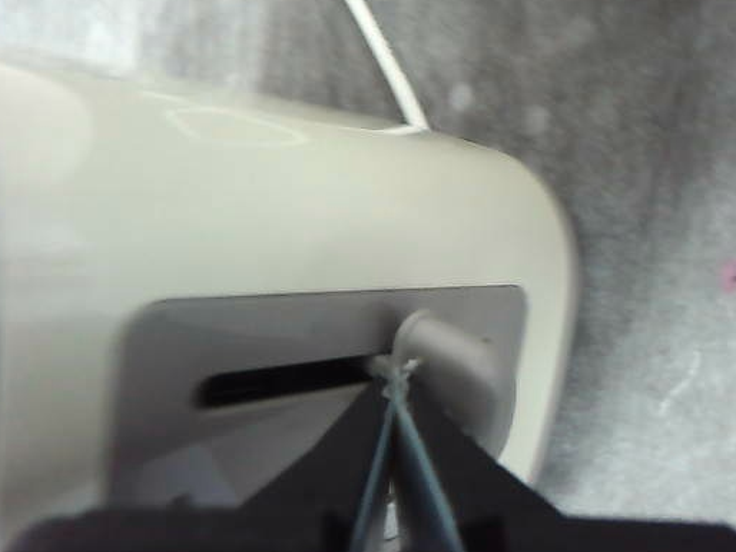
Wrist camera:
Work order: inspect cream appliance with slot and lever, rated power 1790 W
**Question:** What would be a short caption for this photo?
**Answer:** Gripper at a cream appliance's grey lever

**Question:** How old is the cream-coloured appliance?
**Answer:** Can't tell from the photo

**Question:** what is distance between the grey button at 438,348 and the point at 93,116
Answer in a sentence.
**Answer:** Between the grey button at 438,348 and the point at 93,116, the distance is 7.9 centimetres.

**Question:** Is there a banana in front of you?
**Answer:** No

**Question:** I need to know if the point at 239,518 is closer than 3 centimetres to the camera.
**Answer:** No.

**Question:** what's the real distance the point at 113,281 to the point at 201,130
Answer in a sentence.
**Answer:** The point at 201,130 lies at a distance from the point at 113,281 of about 3.5 centimetres.

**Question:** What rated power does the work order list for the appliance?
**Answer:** 1790 W

